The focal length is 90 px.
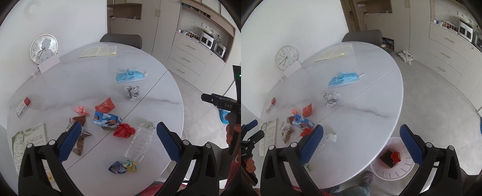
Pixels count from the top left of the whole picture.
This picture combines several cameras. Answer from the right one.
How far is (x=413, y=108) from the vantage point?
42.13 inches

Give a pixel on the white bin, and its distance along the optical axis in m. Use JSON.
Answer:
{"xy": [391, 175], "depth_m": 0.377}

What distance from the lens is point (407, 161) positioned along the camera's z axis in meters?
0.41

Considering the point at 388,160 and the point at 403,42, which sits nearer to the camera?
the point at 388,160

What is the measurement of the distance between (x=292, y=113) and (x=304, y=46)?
703 millimetres

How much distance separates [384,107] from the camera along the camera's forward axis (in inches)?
13.02

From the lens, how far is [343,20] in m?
0.74

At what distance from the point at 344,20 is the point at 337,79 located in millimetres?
857

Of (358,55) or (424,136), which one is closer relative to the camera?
(358,55)

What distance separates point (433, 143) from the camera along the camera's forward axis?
750 mm

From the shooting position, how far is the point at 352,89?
41.3 cm

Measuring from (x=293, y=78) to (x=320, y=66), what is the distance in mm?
290

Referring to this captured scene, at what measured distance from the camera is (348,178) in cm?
20.8

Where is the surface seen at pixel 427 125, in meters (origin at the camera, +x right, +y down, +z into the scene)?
(0.802, 0.323, 0.893)

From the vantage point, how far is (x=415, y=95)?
1173 millimetres

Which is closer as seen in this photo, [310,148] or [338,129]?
[310,148]

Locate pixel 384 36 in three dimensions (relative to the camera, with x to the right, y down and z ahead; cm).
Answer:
(56.2, -151.6, 182.9)

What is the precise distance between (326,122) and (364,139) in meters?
0.16
